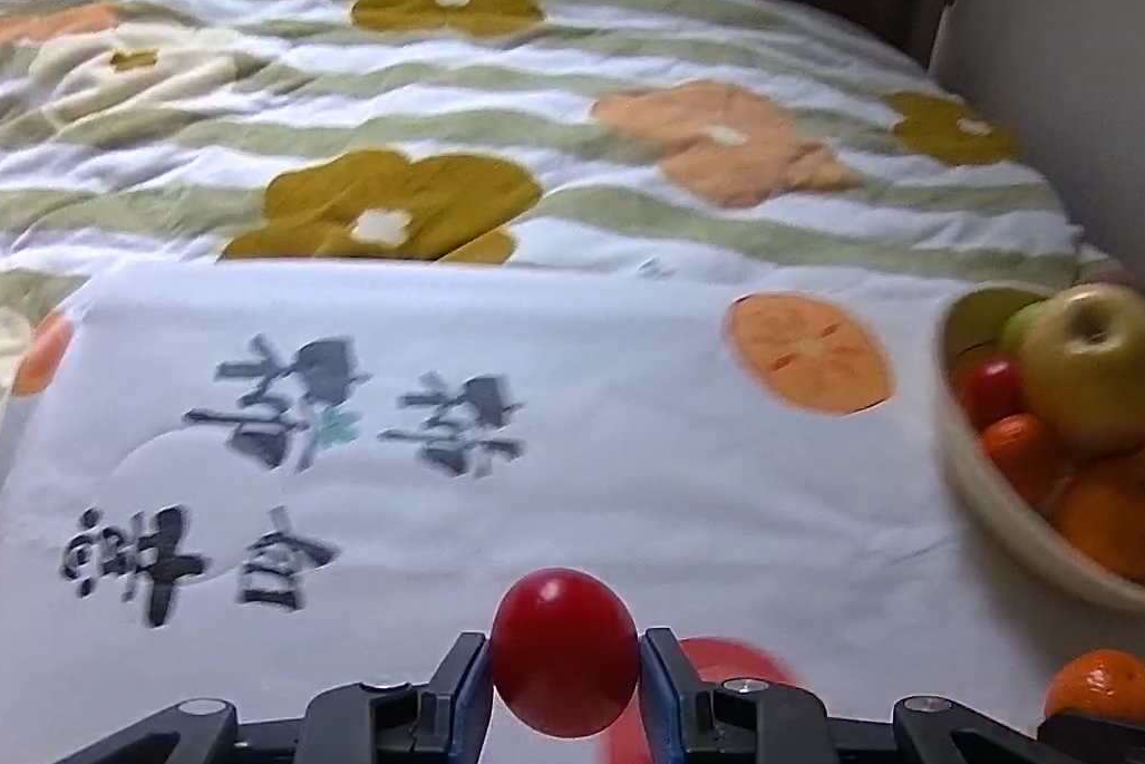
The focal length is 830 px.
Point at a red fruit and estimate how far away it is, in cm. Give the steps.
Location: (560, 639)
Edges: (564, 569), (564, 736)
Span in pixels = 736 - 569 = 167 px
True span ≈ 3.0 cm
Distance = focal length * true span / span in pixels = 830 * 3.0 / 167 = 14.9 cm
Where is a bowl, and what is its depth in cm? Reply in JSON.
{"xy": [974, 317], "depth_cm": 38.6}
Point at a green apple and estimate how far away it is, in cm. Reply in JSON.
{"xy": [1093, 358], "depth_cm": 28.5}
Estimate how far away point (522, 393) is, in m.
0.340
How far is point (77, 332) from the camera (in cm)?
32.3
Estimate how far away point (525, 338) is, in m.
0.362
